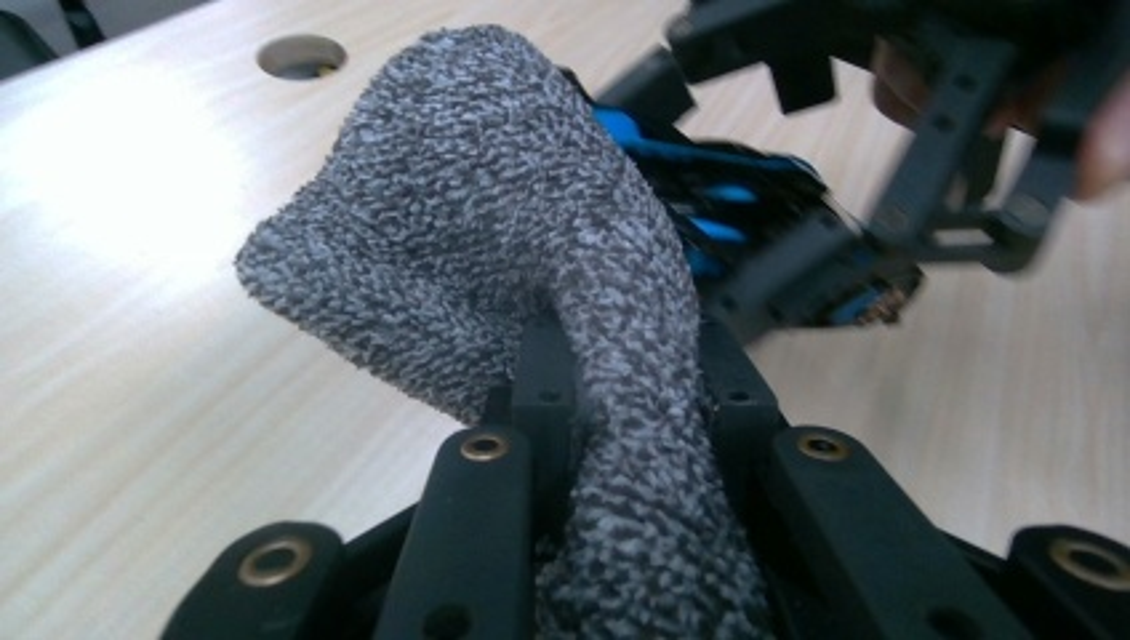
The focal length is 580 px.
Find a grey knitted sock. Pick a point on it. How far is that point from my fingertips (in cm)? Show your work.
Where the fingertips would meet: pixel (614, 358), depth: about 11.4 cm
Grey knitted sock: pixel (507, 268), depth: about 9.6 cm
Forward = object depth - fingertip depth = 9.6 - 11.4 = -1.8 cm
Right of the fingertips: about -1.9 cm
Down from the fingertips: about -1.6 cm
Distance = sqrt(forward^2 + right^2 + down^2) = sqrt((-1.8)^2 + (-1.9)^2 + (-1.6)^2) = 3.1 cm
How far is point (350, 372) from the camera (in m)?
0.223
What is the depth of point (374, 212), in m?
0.096
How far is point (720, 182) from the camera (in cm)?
14.7
